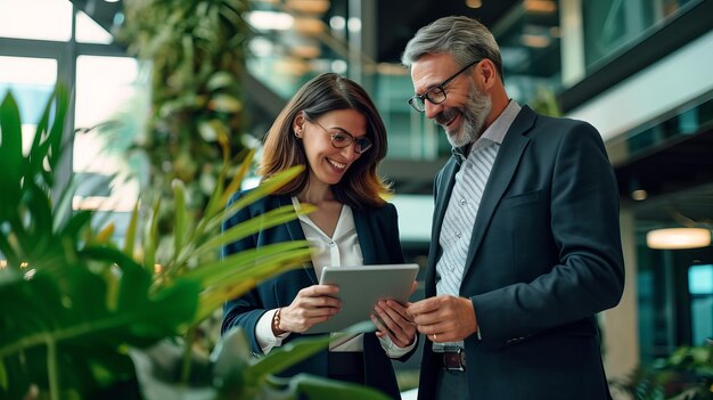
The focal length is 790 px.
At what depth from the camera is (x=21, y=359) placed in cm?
72

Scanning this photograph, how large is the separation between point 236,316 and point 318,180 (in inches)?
18.4

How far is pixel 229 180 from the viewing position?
4.27 m

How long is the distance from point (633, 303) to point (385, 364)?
634 cm

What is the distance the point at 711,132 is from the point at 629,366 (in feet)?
9.73

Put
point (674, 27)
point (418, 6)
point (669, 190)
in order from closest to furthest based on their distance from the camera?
point (674, 27) → point (669, 190) → point (418, 6)

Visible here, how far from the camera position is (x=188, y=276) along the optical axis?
2.40ft

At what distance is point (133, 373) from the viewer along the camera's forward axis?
730 mm

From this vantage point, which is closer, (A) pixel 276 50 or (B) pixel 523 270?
(B) pixel 523 270

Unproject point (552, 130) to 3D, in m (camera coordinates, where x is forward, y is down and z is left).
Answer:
(1.94, -0.17, -0.48)

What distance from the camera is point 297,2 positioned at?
8516mm

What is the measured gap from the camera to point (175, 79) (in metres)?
4.33

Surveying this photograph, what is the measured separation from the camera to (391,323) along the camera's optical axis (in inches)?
74.9

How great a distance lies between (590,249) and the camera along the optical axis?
5.68 feet

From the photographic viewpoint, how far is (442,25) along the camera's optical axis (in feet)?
7.04

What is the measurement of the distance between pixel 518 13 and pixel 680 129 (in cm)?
384

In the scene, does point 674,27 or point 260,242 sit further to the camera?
point 674,27

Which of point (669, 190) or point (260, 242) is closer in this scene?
point (260, 242)

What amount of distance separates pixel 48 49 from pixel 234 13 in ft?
3.40

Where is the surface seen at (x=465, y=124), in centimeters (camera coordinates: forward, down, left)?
(210, -20, -29)

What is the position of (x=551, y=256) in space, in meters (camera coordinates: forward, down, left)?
(1.86, 0.13, -0.46)

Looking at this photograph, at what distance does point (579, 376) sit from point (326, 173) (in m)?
0.85

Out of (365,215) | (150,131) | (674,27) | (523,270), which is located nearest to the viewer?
(523,270)
